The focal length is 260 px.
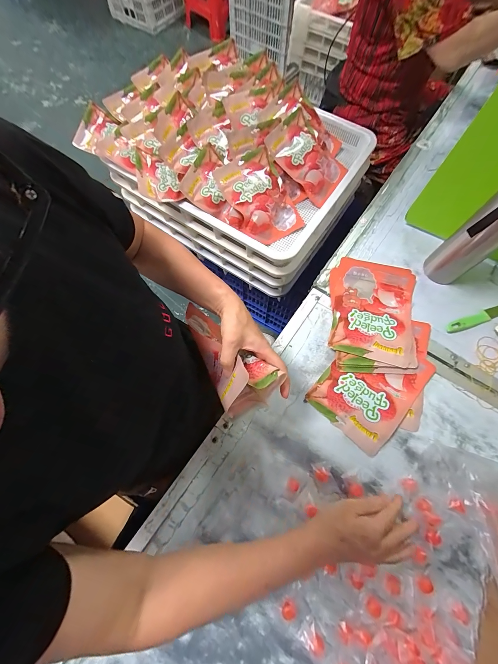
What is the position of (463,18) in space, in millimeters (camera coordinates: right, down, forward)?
(437, -638, 536)

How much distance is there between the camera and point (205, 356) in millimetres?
427

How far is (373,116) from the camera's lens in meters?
0.80

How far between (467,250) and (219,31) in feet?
7.71

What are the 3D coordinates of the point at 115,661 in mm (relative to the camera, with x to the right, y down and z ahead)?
(-194, 478, 382)

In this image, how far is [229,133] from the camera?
2.148ft

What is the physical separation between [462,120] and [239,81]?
630 mm

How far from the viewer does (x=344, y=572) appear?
1.332 feet

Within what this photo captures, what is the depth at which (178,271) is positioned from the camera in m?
0.42

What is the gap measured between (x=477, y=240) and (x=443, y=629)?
0.60 metres

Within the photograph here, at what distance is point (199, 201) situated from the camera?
639 mm

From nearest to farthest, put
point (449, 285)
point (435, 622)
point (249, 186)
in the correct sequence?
point (435, 622)
point (449, 285)
point (249, 186)

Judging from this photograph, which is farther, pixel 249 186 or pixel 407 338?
pixel 249 186

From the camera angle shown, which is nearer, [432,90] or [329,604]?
[329,604]

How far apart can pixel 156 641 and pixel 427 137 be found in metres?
1.15

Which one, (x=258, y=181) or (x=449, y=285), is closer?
(x=449, y=285)

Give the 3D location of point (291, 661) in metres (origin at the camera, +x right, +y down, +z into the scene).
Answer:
(0.061, 0.472, 0.378)

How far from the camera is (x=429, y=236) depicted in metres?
0.62

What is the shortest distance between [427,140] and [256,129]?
479 mm

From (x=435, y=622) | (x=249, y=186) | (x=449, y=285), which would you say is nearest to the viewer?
(x=435, y=622)

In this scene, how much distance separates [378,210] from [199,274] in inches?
20.06

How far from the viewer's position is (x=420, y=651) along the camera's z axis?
1.194 feet

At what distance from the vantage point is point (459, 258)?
1.695 feet
